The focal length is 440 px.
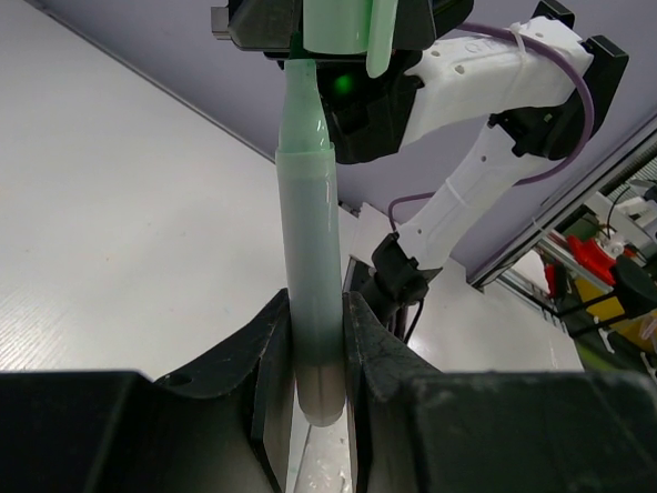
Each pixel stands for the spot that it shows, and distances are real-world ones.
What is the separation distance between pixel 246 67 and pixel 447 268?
1.858 ft

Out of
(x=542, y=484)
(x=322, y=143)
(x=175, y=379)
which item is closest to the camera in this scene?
(x=542, y=484)

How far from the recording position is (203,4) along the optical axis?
0.75 m

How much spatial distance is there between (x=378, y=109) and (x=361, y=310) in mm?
189

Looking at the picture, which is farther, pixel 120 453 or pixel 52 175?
pixel 52 175

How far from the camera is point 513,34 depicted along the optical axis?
349 millimetres

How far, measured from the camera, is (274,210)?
72.9cm

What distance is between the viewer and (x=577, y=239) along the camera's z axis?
1479 mm

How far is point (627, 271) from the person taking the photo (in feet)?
6.69

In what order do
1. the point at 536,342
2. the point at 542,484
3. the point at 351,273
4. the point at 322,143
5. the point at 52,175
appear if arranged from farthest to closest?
the point at 536,342, the point at 351,273, the point at 52,175, the point at 322,143, the point at 542,484

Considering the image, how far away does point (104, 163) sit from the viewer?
58.8 cm

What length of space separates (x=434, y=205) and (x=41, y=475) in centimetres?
52.0

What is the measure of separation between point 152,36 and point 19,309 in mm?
596

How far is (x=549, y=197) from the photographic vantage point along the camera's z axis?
32.37 inches

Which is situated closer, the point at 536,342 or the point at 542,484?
the point at 542,484

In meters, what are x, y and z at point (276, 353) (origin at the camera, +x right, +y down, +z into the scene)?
(-0.011, 0.022, 0.090)

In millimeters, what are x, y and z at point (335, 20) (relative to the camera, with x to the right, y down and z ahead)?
(2, -48, 91)

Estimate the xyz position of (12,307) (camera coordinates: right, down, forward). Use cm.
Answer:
(-29.1, 5.6, 40.2)

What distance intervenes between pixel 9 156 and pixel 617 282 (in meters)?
2.26

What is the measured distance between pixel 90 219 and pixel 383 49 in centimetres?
51.3

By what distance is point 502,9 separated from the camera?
0.67 m

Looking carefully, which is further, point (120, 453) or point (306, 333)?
point (306, 333)

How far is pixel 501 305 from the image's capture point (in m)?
0.95
